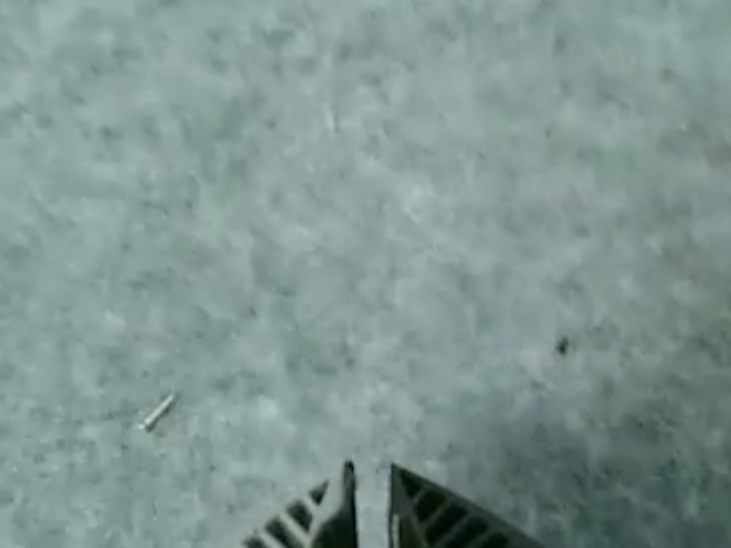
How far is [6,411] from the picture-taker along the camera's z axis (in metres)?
0.173

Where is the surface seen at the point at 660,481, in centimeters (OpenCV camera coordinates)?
(5.0, 3.5, 14.6)

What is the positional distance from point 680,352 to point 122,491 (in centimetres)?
10.2

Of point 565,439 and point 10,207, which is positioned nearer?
point 565,439

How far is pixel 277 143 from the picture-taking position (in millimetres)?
179

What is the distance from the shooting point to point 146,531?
0.161 m

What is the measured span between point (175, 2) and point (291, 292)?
0.068 meters

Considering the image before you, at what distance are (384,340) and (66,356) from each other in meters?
0.060

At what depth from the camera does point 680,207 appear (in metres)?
0.159

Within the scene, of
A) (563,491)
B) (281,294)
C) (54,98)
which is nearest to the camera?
(563,491)

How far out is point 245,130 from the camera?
181mm

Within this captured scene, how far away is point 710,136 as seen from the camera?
162 millimetres

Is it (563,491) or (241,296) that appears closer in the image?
(563,491)

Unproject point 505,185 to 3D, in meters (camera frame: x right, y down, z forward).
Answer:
(0.026, -0.017, 0.167)

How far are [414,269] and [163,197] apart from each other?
5.2cm

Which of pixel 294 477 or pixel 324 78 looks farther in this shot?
pixel 324 78

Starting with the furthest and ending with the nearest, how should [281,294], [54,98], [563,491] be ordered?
[54,98] → [281,294] → [563,491]

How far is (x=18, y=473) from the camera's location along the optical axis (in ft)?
0.555

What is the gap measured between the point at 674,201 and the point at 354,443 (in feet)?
0.238

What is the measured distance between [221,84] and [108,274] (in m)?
0.044

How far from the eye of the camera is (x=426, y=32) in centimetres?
18.0

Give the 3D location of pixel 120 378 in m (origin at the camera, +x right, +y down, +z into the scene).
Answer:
(-0.045, 0.019, 0.171)

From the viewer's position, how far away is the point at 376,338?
0.163m
